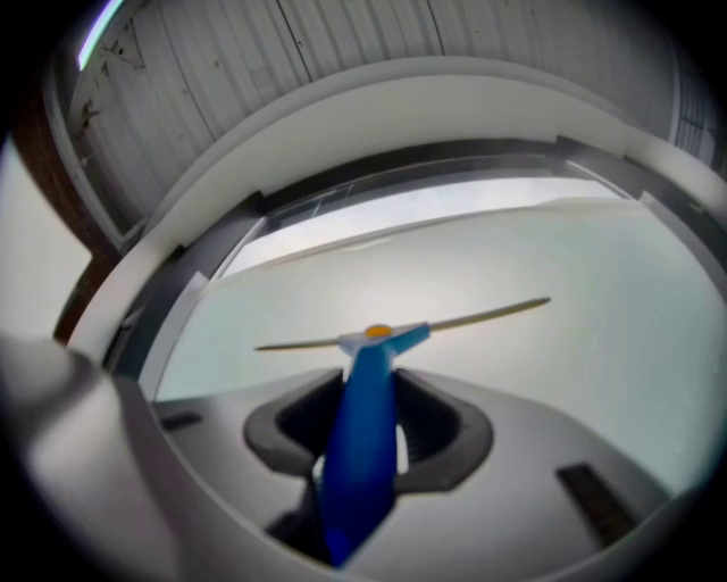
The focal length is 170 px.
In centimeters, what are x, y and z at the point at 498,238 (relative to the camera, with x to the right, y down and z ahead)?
(20.9, -7.7, 22.6)

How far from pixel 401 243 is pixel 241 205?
0.766 metres

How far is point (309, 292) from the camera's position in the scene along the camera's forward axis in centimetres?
26.5

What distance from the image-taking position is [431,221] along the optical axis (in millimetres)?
296

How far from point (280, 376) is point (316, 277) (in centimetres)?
16.3

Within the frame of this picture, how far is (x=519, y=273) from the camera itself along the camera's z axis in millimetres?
178

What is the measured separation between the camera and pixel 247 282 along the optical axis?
35.3 centimetres

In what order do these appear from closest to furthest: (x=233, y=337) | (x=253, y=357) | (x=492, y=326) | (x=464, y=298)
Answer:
(x=492, y=326), (x=464, y=298), (x=253, y=357), (x=233, y=337)

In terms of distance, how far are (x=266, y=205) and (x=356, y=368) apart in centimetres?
96.6

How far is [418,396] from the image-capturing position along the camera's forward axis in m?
0.075

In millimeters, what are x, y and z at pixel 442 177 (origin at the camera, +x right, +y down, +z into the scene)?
(326, -469, 625)

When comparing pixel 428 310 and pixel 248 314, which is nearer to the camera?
pixel 428 310

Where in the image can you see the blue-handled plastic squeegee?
(366, 421)

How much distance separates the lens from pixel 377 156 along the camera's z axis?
0.638m

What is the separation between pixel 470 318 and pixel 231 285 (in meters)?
0.508

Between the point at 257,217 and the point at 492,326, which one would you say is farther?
the point at 257,217

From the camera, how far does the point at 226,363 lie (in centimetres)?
21.7

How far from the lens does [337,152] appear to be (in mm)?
632
